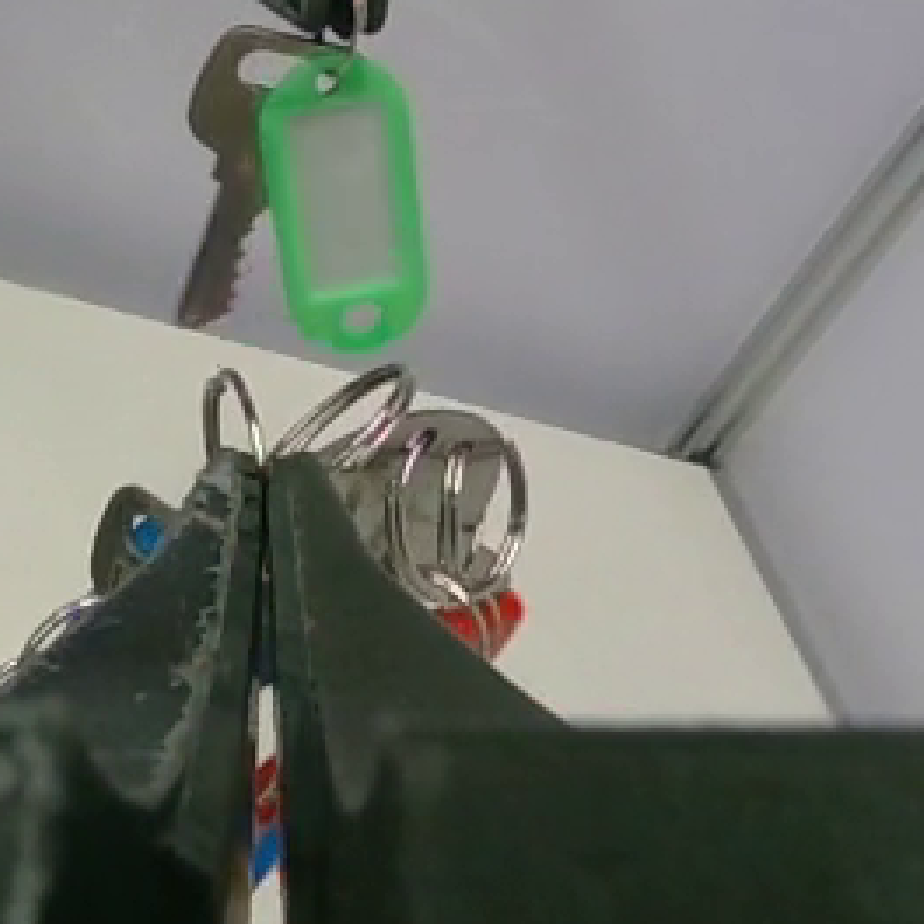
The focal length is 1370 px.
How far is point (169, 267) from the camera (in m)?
0.92
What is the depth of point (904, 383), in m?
0.89
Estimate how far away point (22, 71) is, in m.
0.82
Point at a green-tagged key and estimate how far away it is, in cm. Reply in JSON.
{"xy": [334, 120], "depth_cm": 18.9}
